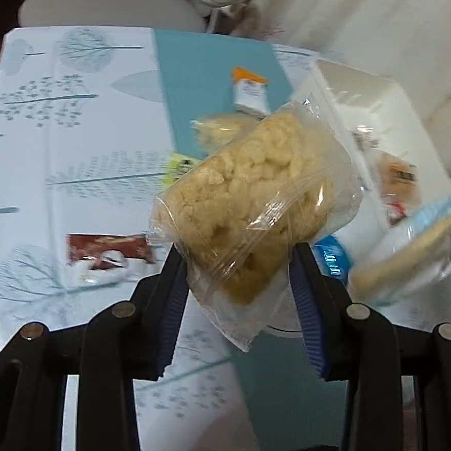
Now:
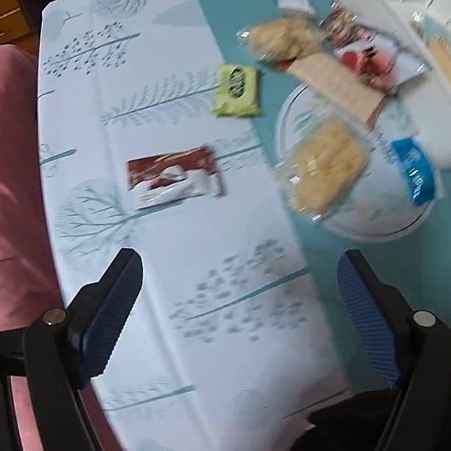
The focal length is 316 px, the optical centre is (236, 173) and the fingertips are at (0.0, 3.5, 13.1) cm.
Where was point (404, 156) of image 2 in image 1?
[327, 251]
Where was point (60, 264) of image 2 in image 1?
out of view
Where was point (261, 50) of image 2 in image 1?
[212, 145]
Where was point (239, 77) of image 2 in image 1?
[187, 169]
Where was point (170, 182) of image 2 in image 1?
[109, 266]
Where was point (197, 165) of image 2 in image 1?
[137, 253]
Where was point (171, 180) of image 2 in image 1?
[111, 264]
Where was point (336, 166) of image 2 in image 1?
[265, 271]
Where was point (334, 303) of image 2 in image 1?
[251, 389]
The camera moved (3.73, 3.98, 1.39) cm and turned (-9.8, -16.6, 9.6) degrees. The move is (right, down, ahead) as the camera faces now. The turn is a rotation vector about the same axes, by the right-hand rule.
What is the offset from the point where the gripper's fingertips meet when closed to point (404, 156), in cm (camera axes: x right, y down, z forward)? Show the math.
In image 1: (327, 251)
Lens distortion: too large to triangulate
Depth by eye ≈ 31.2 cm
Right of the camera ≈ 18.5 cm
Down from the camera ≈ -1.9 cm
Offset = (right, down, depth) - fingertips = (18.5, -1.9, 31.2) - (0.0, 3.5, 13.1) = (18.5, -5.4, 18.1) cm
Is that point where the fingertips would close? no
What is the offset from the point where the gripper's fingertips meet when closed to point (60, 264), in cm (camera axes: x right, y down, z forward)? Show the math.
In image 1: out of view, so can't triangulate
Depth by eye ≈ 25.2 cm
Right of the camera ≈ -16.3 cm
Down from the camera ≈ 8.5 cm
Offset = (right, down, depth) - fingertips = (-16.3, 8.5, 25.2) - (0.0, 3.5, 13.1) = (-16.3, 5.0, 12.1) cm
Is that point where the fingertips would close? no
